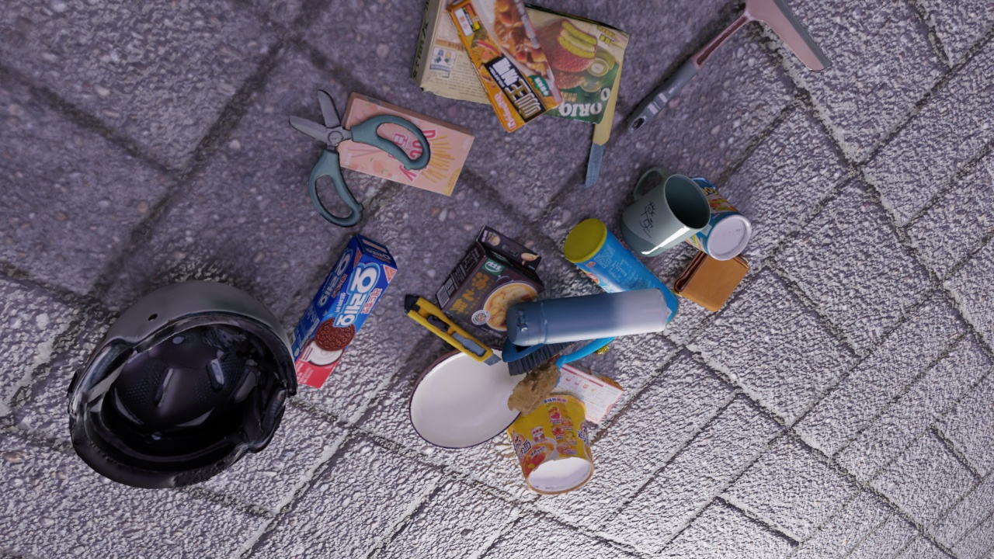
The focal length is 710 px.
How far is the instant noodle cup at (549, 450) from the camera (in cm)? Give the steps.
Edges: (552, 393), (552, 494)
Real size parallel to the image plane: about 16.1 cm
Size in the image = 494 - 393 = 101 px
Distance from the camera = focal length * real size / size in the image = 710 * 16.1 / 101 = 113.2 cm
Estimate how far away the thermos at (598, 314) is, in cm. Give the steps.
Edges: (506, 326), (669, 308)
Real size parallel to the image plane: about 23.0 cm
Size in the image = sqrt((669 - 506)^2 + (326 - 308)^2) = 164 px
Distance from the camera = focal length * real size / size in the image = 710 * 23.0 / 164 = 99.6 cm
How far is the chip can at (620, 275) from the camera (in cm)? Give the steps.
Edges: (574, 226), (669, 321)
Real size parallel to the image plane: about 19.9 cm
Size in the image = sqrt((669 - 574)^2 + (321 - 226)^2) = 134 px
Distance from the camera = focal length * real size / size in the image = 710 * 19.9 / 134 = 105.4 cm
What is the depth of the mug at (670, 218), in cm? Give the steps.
Edges: (620, 215), (711, 215)
Real size parallel to the image plane: about 12.6 cm
Size in the image = 711 - 620 = 91 px
Distance from the camera = focal length * real size / size in the image = 710 * 12.6 / 91 = 98.3 cm
